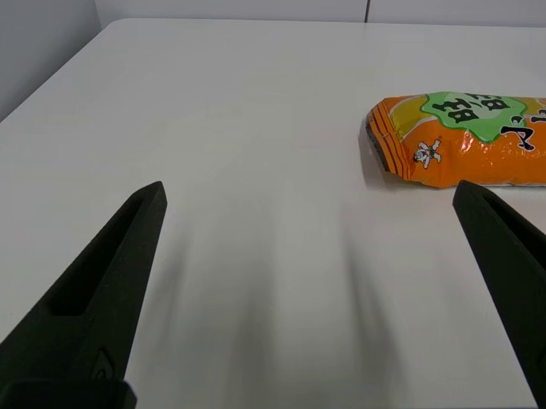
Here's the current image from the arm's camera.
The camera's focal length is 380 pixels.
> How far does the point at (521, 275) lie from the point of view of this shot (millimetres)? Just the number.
86
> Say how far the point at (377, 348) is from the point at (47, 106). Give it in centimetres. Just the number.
36.6
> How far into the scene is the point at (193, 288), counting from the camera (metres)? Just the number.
0.212
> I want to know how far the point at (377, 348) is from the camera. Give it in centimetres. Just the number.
18.3
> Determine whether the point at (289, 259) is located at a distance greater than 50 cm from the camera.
No.
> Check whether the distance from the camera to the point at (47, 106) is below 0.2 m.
No.
